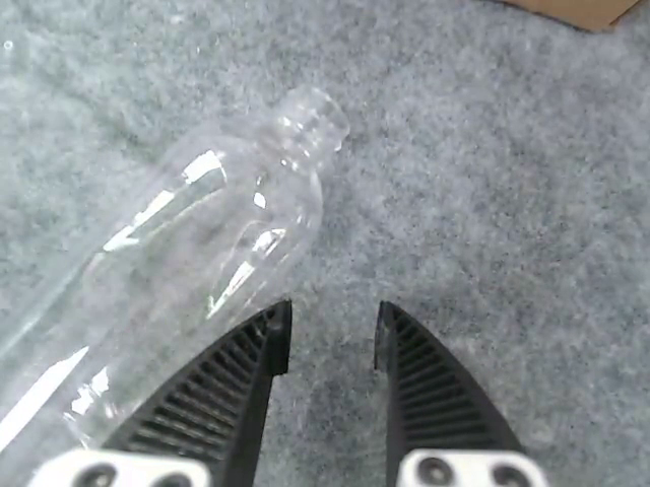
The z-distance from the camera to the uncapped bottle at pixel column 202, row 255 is 13.7cm.
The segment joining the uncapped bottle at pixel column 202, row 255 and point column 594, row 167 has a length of 13.0cm.
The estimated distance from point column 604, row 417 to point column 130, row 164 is 16.6cm.
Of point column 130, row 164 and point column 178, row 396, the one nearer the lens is point column 178, row 396.
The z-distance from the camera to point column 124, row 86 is 14.0cm.
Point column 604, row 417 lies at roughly 14.5cm from the camera.
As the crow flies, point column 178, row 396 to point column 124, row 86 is 9.8cm.
